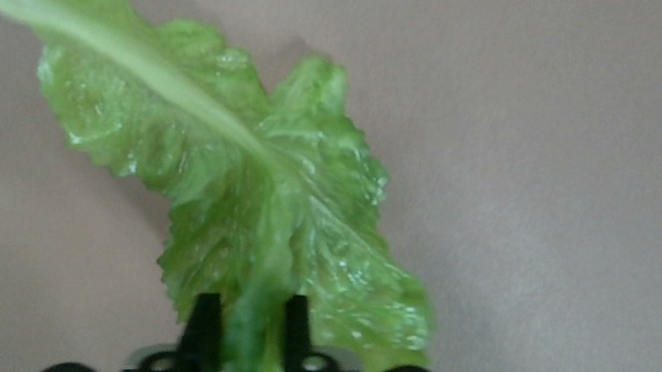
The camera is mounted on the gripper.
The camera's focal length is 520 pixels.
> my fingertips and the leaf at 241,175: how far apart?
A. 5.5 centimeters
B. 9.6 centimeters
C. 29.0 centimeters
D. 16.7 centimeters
A
